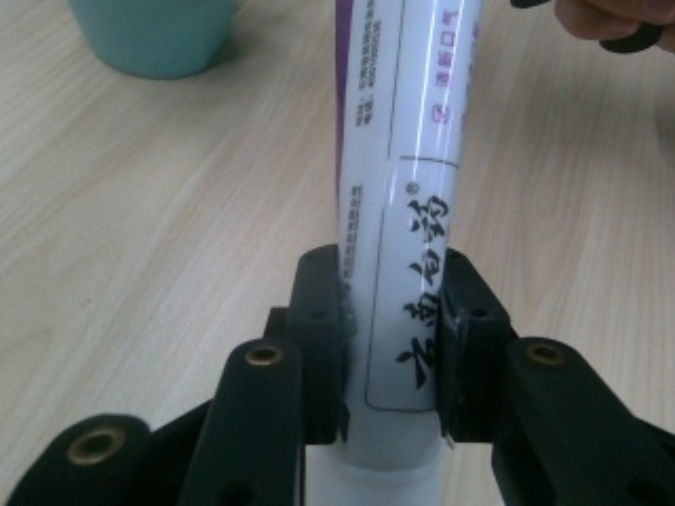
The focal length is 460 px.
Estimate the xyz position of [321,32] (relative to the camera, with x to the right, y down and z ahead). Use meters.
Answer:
(-0.009, -0.129, 0.267)

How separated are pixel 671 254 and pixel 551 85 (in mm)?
123

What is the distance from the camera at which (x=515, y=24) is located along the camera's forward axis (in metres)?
0.311

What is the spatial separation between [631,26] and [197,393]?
0.232 metres

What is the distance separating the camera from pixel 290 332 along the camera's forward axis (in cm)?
7.7

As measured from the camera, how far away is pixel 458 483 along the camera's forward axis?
162 millimetres

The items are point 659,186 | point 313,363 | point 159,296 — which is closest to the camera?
point 313,363

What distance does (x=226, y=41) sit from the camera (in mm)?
243

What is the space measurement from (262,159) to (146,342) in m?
0.097

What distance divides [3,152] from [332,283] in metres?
0.180

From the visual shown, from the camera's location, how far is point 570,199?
23.9 cm

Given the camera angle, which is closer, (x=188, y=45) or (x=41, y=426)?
(x=41, y=426)

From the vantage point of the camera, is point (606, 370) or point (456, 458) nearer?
point (456, 458)

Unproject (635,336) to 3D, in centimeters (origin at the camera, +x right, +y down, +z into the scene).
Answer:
(13.5, 3.8, 20.5)

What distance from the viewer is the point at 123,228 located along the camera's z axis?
185mm

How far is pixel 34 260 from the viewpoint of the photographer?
0.564ft

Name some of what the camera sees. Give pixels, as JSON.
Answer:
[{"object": "tube", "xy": [406, 159]}]

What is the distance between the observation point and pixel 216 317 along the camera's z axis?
175mm
